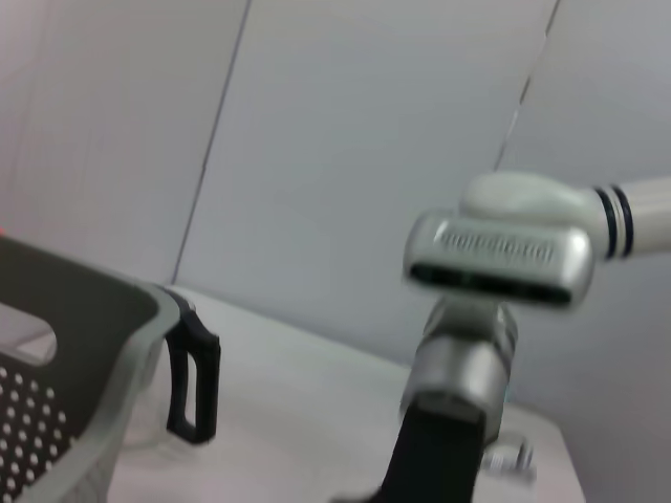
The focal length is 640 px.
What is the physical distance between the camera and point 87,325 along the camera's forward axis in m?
0.334

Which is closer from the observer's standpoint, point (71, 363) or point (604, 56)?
point (71, 363)

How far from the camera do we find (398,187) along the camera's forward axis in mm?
881

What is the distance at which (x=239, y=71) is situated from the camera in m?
0.885

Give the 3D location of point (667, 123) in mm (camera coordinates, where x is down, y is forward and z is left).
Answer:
(-167, 813, -426)

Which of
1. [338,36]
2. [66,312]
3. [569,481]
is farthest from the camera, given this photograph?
[338,36]

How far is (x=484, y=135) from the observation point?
0.851 m

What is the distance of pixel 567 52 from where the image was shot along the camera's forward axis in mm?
817

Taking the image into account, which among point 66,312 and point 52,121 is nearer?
point 66,312

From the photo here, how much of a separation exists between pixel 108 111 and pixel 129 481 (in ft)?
1.238

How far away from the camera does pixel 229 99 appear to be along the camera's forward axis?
0.895 metres

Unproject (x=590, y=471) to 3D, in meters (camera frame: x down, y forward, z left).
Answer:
(0.306, 0.914, -0.371)

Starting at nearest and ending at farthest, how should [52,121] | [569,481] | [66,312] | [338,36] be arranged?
1. [66,312]
2. [52,121]
3. [569,481]
4. [338,36]

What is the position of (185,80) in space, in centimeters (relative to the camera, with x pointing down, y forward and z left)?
(-22.3, 81.3, 18.2)

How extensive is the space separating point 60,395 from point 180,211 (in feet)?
1.969

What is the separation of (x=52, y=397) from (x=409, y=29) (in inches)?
26.40

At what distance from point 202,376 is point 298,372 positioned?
281mm

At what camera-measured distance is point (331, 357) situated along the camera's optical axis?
856mm

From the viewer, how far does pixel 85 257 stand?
2.334 feet

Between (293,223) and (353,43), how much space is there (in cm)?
25.9

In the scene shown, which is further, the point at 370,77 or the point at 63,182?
the point at 370,77

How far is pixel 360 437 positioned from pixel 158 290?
0.393 m

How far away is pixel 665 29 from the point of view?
2.604 ft
